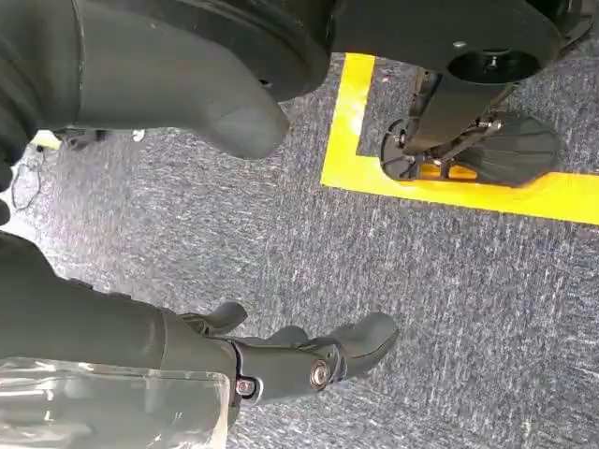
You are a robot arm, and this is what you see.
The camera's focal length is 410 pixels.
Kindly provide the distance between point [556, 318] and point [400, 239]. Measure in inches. 10.4
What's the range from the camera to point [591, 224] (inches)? 22.8
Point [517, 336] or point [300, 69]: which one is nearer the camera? point [300, 69]
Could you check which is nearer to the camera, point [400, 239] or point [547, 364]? point [547, 364]
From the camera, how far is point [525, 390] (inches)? 23.9
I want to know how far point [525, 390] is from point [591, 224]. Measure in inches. 10.2
